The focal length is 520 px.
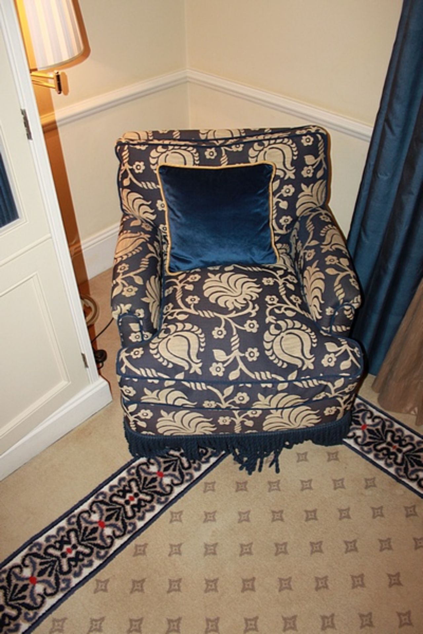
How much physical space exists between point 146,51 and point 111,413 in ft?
5.15

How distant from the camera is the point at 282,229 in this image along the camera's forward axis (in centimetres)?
191

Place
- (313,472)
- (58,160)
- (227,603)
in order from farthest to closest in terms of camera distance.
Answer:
(58,160), (313,472), (227,603)

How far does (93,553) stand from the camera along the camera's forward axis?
1.61 m

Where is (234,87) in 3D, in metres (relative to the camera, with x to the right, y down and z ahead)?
(0.10, -1.03, 2.31)

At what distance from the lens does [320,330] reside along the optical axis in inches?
63.7

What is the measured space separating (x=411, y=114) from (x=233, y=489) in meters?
1.34

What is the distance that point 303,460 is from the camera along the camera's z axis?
6.04 ft

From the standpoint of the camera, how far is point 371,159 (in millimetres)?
1766

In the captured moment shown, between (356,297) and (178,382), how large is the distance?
1.96 feet

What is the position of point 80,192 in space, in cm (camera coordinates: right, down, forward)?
(-59, -57, 235)

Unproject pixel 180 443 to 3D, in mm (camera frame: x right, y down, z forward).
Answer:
(-103, 424, 1735)

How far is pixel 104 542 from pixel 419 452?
44.4 inches

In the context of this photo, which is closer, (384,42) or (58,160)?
(384,42)

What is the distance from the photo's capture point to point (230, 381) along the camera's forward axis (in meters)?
1.55

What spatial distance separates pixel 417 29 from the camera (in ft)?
4.79

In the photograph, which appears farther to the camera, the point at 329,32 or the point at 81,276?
the point at 81,276

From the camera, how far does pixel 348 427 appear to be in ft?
5.82

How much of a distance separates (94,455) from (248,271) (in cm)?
86

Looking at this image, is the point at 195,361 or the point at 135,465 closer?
the point at 195,361

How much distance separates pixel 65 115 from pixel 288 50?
94cm

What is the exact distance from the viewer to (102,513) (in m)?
1.70

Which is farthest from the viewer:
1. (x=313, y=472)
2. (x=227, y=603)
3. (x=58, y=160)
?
(x=58, y=160)
